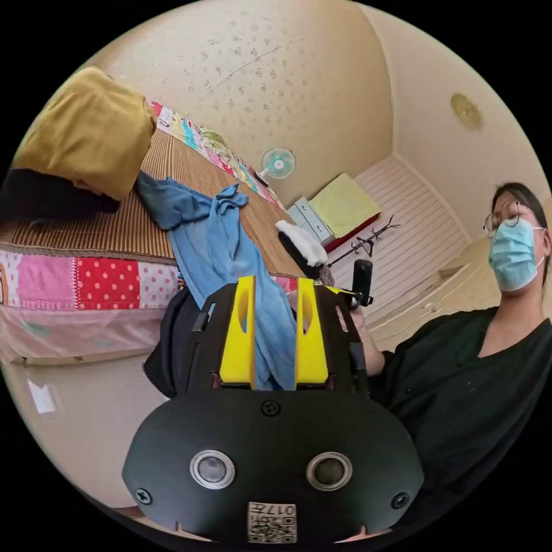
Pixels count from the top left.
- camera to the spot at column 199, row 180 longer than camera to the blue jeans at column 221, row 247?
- Yep.
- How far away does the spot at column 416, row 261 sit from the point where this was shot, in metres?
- Somewhere near 2.172 metres.
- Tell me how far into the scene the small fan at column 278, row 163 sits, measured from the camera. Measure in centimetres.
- It's about 145.2 centimetres away.
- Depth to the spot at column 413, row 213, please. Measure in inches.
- The spot at column 413, row 213 sits about 84.1 inches away.
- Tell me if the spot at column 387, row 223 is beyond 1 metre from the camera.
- Yep.
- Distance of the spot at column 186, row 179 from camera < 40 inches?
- Yep.
